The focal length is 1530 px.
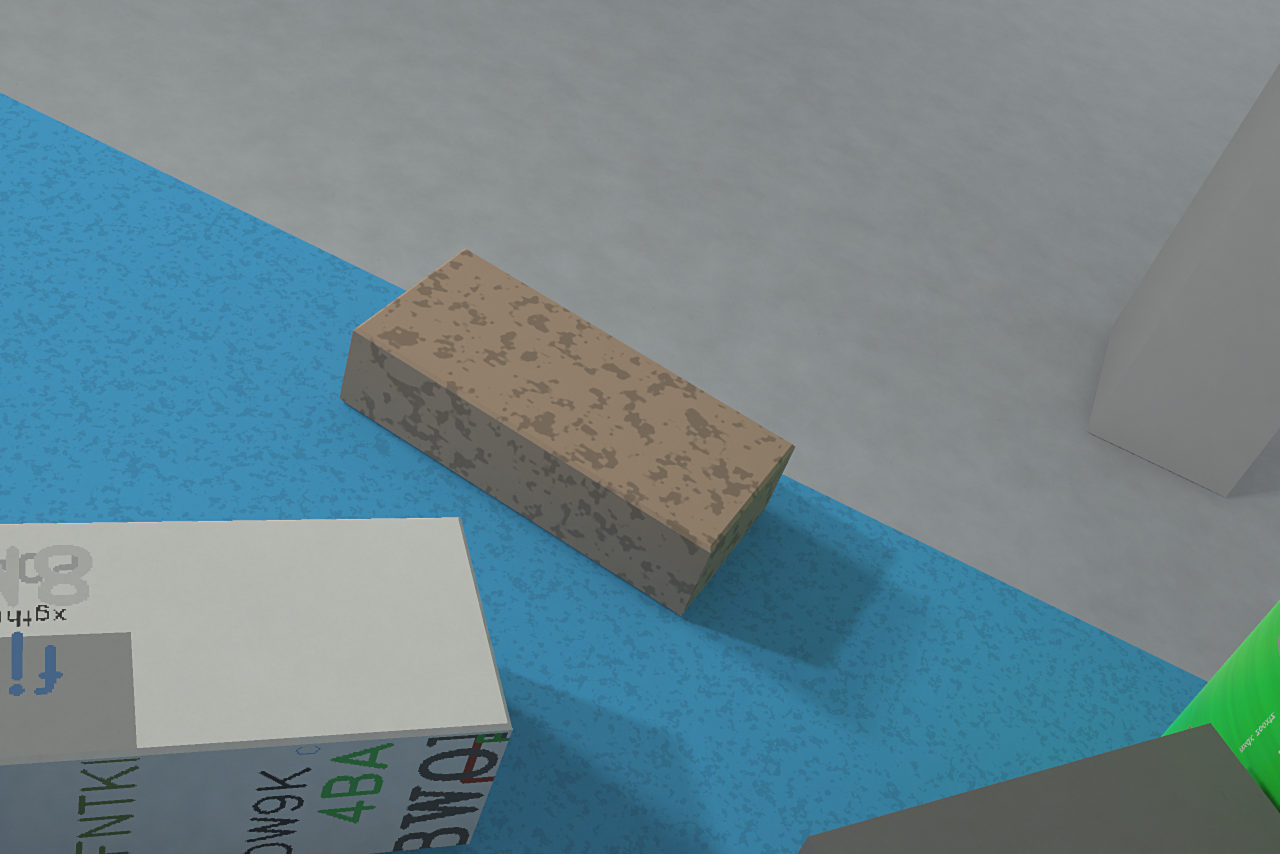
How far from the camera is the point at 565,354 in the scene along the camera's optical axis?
33.3 cm

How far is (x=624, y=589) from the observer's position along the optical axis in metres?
0.318

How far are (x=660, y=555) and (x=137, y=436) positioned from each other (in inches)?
4.29

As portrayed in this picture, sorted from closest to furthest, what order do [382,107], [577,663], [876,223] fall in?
[577,663] < [382,107] < [876,223]

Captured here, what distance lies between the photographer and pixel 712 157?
210.1 cm

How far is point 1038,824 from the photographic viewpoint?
0.232 m

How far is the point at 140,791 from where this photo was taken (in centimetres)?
22.7

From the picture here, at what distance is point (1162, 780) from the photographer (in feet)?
0.805

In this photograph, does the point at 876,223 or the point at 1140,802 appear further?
the point at 876,223

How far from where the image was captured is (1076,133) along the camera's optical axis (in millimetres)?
2461

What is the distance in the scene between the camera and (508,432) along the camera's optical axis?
0.313 metres

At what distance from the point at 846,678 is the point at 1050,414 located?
1.641 m

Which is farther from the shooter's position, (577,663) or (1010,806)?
(577,663)

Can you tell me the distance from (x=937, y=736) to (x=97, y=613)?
167mm

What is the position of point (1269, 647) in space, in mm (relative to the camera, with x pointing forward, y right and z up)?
(266, 109, -38)

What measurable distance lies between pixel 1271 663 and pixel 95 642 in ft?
0.635

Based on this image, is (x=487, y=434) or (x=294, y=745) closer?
(x=294, y=745)

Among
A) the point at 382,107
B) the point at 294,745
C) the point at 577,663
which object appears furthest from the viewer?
the point at 382,107

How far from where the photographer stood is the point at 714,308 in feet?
6.082

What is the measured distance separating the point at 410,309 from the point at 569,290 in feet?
4.848

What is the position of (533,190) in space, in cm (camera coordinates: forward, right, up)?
(192.6, -13.4, 29.8)

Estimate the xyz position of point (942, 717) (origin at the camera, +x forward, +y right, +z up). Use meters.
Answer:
(0.317, 0.063, -0.060)

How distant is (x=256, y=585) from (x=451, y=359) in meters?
0.087
